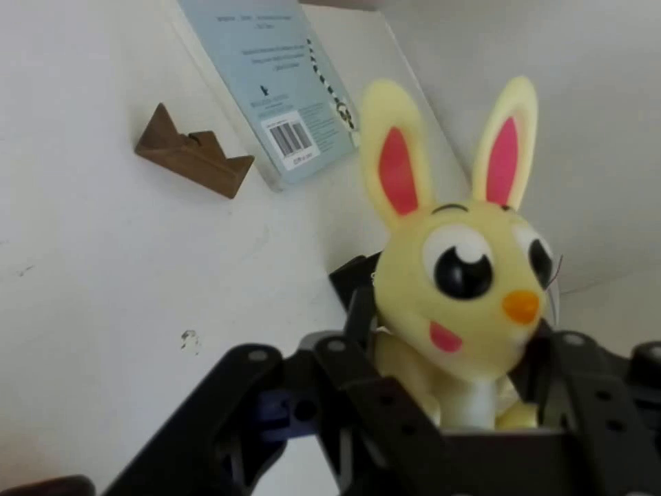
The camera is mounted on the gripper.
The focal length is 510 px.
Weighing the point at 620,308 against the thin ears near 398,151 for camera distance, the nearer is the thin ears near 398,151.
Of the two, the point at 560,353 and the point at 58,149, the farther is the point at 58,149.
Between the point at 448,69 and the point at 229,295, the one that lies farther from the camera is the point at 448,69.
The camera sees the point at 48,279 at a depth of 0.200 m.
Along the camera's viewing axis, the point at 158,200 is 0.258 m out.
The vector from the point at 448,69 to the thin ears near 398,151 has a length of 0.632 m.
